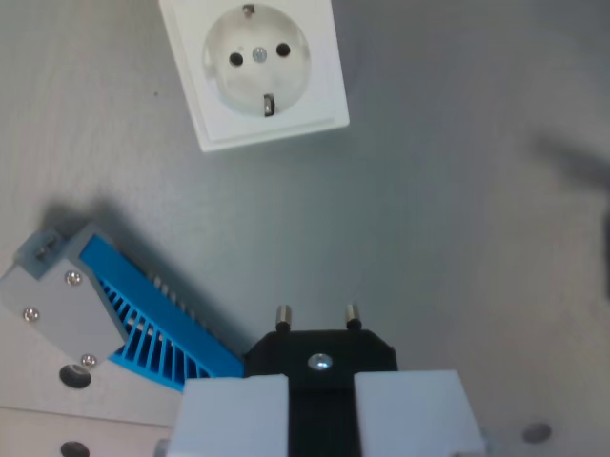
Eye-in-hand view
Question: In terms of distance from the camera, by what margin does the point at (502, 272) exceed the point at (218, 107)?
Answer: 93 mm

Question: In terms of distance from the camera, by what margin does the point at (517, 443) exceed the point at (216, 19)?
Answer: 162 mm

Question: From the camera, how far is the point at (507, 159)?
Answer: 284 mm

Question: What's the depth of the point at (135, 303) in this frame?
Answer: 280 mm

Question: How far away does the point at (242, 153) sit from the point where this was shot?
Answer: 281 mm

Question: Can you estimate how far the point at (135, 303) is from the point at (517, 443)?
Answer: 252 mm

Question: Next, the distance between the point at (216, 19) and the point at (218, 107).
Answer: 31 mm

